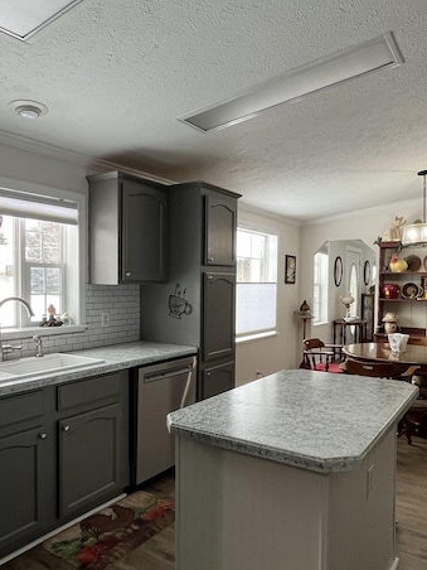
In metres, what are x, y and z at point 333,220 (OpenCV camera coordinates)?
(1.75, -0.93, 6.55)

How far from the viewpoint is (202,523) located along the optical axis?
61.7 inches

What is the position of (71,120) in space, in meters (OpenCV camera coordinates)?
(-0.86, -0.99, 2.76)

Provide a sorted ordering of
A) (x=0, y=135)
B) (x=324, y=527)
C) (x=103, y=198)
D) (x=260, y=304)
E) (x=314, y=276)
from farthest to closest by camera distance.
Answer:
(x=314, y=276), (x=260, y=304), (x=103, y=198), (x=0, y=135), (x=324, y=527)

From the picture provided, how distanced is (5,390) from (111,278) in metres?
1.27

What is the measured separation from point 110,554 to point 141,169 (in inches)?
113

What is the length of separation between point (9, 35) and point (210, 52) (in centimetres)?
88

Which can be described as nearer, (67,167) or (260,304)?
(67,167)

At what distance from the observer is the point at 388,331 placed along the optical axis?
230 inches

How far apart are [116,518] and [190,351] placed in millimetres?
1245

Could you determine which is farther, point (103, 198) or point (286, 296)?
point (286, 296)

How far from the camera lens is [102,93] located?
2480mm

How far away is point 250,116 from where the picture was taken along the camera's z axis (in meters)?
2.97

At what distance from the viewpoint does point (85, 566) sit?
7.10ft

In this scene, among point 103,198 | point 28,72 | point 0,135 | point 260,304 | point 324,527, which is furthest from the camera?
point 260,304

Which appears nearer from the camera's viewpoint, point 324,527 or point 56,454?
point 324,527

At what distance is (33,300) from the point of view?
321 cm

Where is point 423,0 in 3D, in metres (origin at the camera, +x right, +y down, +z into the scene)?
(0.87, -1.17, 1.89)

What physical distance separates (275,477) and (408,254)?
5358mm

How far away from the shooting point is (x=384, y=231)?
6208 mm

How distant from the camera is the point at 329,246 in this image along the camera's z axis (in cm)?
789

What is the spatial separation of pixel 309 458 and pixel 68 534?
6.08ft

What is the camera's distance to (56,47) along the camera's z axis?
6.66 feet
